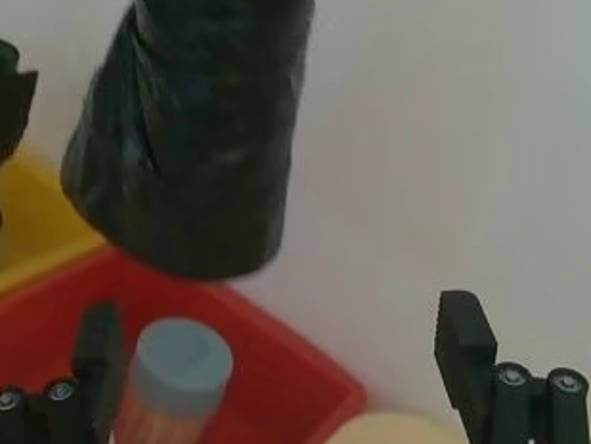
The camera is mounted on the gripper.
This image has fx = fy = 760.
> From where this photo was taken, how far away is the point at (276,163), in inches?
~8.0 inches
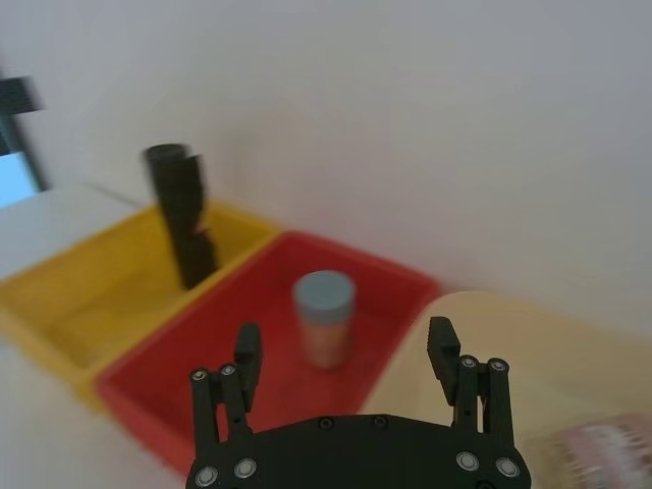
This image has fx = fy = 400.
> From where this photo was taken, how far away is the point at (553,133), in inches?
~10.8 inches
